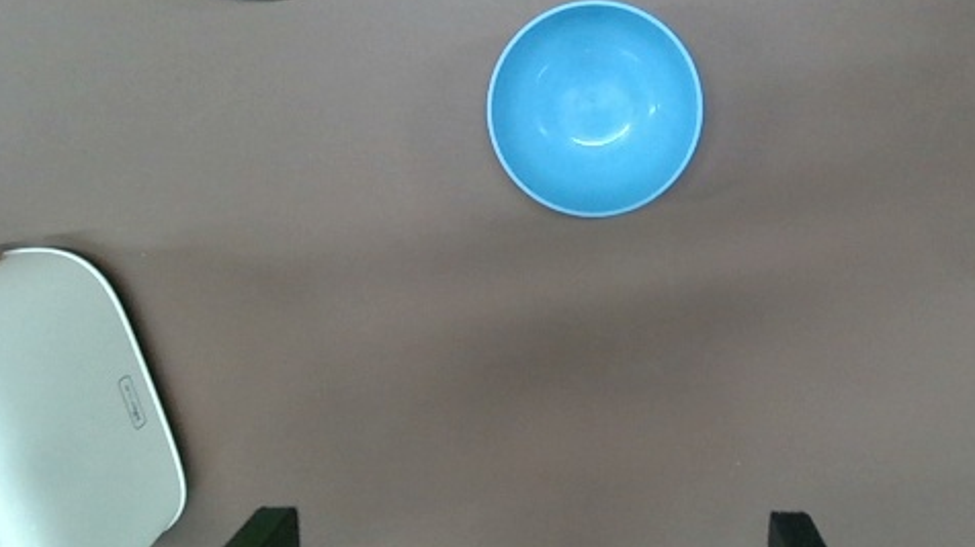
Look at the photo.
From the camera's own point of view, is the toaster toward its right or left?
Left
Does the toaster come before or after the image centre in a left-to-right scan?
Before
